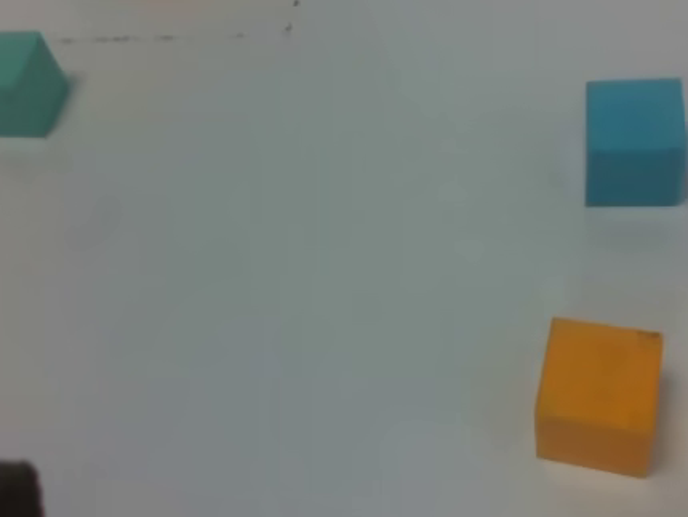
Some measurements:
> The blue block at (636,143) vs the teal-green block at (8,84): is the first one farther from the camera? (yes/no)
No.
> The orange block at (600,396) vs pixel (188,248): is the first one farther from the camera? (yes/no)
No.
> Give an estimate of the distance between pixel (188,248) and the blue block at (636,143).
It's about 21.3 cm.
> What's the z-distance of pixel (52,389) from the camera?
The camera is 43.3 cm from pixel (52,389).
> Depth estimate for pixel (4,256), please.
Pixel (4,256) sits about 48.8 cm away.
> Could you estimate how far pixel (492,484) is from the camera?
The depth is 36.9 cm.
